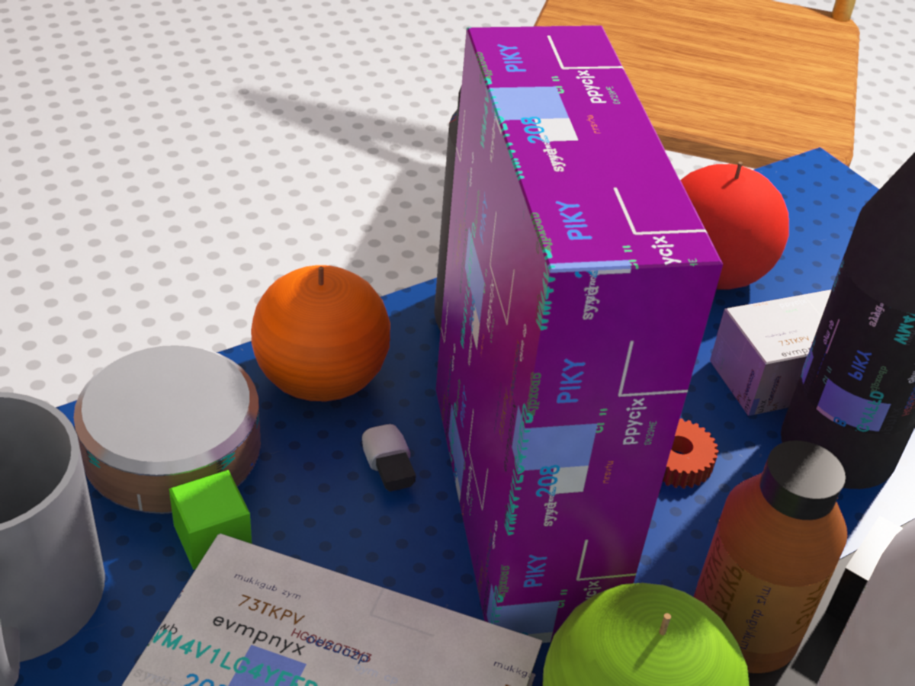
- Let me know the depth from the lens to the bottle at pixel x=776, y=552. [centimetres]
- 48cm.
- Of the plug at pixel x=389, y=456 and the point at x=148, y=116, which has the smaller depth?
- The plug at pixel x=389, y=456.
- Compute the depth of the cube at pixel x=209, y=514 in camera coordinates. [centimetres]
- 53cm.
